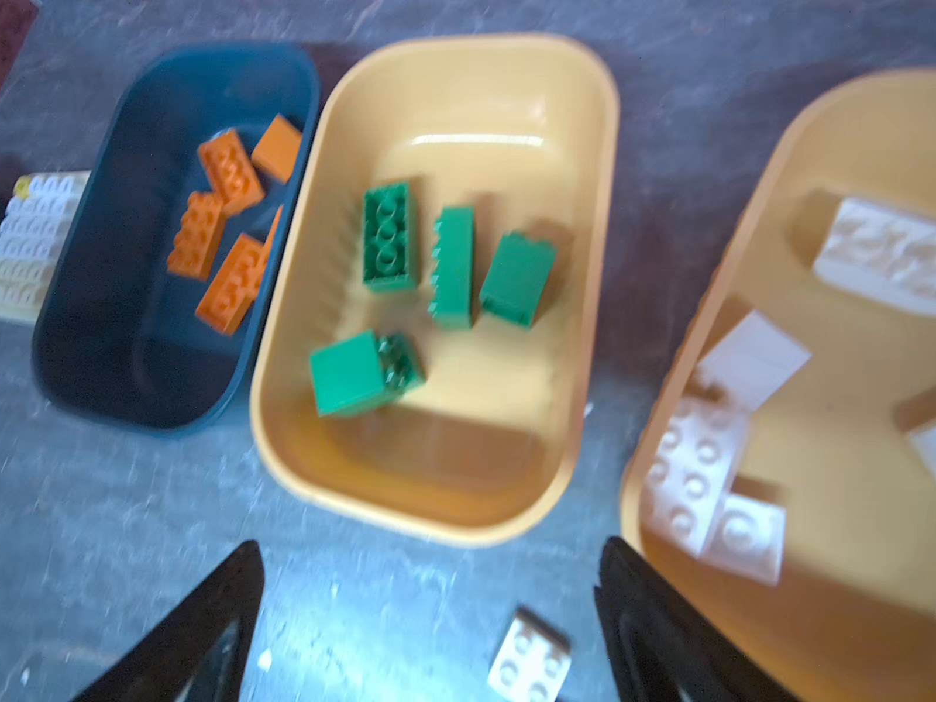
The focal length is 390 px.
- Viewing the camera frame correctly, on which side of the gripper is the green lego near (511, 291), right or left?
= right
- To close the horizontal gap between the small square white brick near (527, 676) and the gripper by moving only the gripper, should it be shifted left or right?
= right
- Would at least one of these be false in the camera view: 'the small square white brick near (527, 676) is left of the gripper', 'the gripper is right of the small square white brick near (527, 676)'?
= yes
